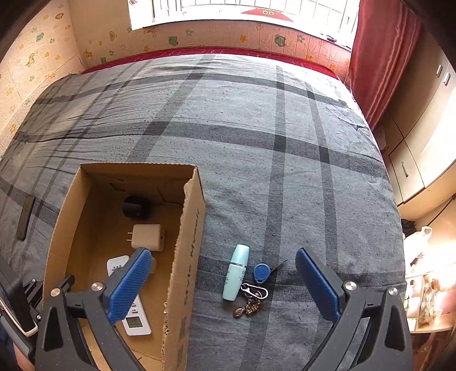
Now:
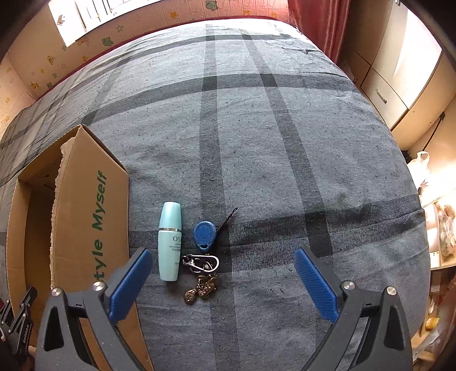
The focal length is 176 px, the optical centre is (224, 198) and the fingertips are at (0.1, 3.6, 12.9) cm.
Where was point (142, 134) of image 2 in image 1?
[219, 173]
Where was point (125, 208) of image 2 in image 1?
[201, 237]
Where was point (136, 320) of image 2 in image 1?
[189, 324]
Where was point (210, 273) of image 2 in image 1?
[259, 299]
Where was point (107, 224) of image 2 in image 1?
[194, 251]
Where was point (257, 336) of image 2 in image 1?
[276, 345]
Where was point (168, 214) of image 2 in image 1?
[240, 254]
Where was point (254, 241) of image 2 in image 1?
[290, 283]
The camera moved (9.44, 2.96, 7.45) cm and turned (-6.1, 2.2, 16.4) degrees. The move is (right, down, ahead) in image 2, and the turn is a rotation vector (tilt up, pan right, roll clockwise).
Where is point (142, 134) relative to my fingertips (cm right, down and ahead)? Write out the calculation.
Match in image 1: (219, 173)
Lens distortion: too large to triangulate
Estimated depth: about 25.3 cm
Right of the camera: about -13.6 cm
Down from the camera: about -10.5 cm
From the fingertips = (right, down, depth) - fingertips = (-13.6, -10.5, 25.3) - (0.1, 3.6, 12.9) = (-13.7, -14.1, 12.4) cm
Would closing now pinch that exact spot? no
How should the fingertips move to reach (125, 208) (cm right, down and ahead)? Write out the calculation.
Match in image 1: (201, 237)
Lens distortion: too large to triangulate
Estimated depth: about 19.9 cm
Right of the camera: about -12.7 cm
Down from the camera: about 1.3 cm
From the fingertips = (right, down, depth) - fingertips = (-12.7, 1.3, 19.9) - (0.1, 3.6, 12.9) = (-12.8, -2.3, 7.0) cm
Would closing now pinch that exact spot? no
